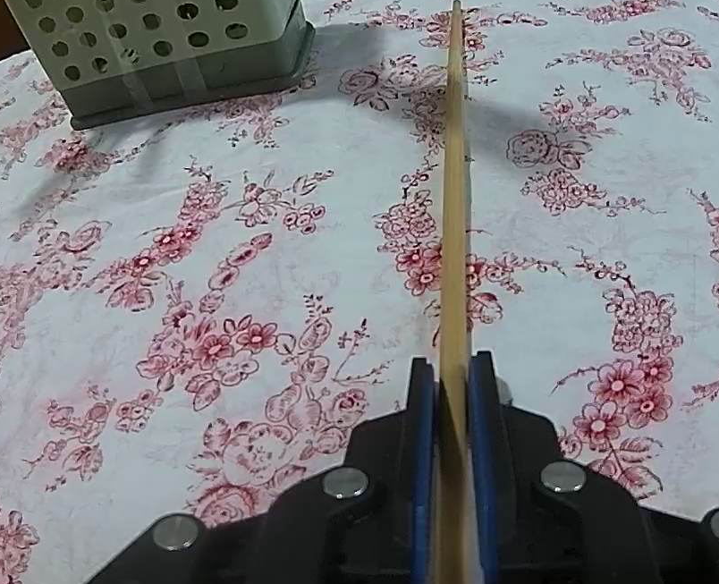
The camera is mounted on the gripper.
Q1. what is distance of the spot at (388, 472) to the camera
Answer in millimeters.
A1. 87 mm.

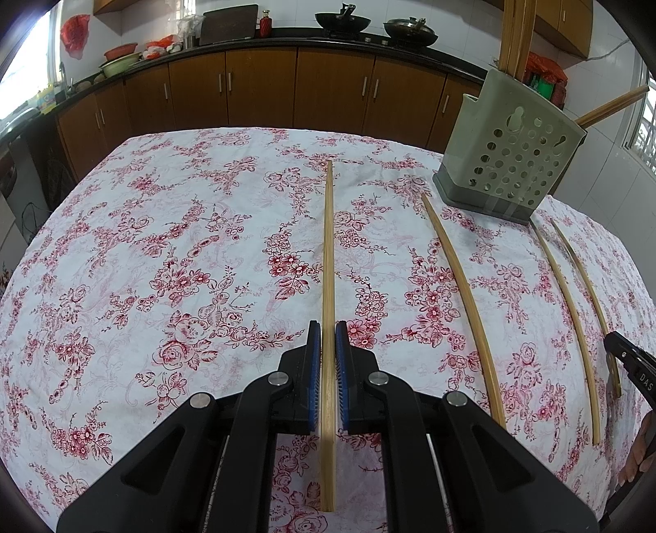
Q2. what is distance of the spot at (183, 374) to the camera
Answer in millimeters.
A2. 107 mm.

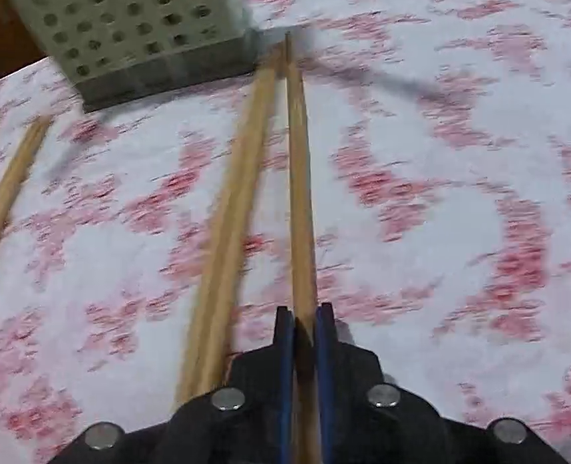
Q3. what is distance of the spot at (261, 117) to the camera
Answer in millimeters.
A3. 198 mm.

